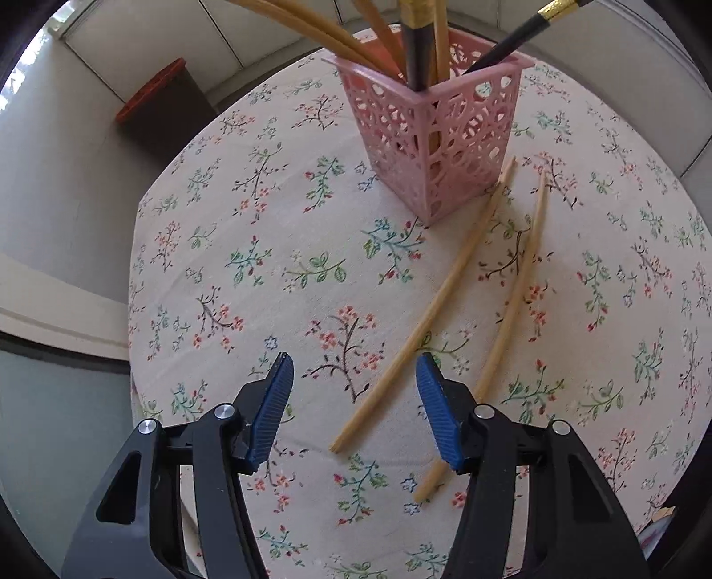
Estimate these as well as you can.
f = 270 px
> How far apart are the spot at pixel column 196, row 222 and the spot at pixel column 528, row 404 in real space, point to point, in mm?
302 mm.
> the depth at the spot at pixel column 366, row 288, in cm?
17.0 cm.
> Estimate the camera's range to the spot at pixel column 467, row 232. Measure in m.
0.164 m.
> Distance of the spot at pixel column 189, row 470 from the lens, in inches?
6.2 in.
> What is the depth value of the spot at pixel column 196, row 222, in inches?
8.8 in.
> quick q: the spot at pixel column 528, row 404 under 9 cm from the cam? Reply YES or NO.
NO.
